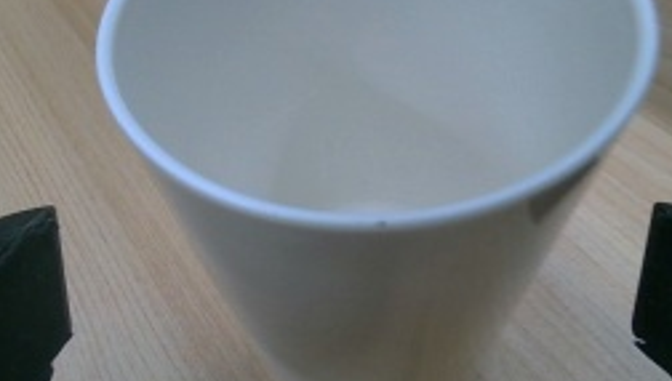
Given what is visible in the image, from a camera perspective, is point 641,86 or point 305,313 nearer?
point 641,86

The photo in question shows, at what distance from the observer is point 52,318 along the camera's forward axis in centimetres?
7.6

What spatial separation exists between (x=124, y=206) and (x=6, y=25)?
0.12 m

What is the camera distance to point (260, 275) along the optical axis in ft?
0.26

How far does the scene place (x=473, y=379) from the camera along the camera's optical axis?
0.14 metres

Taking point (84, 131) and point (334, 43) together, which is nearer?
point (334, 43)

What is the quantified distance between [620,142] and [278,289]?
0.15 m

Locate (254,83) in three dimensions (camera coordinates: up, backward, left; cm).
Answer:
(2.1, -11.1, 1.6)

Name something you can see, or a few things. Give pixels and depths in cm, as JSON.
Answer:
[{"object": "open cup", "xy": [374, 139], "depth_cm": 13.4}]

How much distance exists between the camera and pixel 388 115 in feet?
0.42

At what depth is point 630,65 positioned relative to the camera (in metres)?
0.07

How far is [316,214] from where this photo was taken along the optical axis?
0.06m

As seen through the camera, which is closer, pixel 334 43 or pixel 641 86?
pixel 641 86

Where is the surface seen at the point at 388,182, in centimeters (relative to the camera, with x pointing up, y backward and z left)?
(0.2, -14.3, -1.2)

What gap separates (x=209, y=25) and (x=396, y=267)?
0.181 feet

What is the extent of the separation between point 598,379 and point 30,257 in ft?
0.45

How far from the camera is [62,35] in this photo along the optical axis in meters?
0.24

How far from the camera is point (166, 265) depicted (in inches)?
6.83
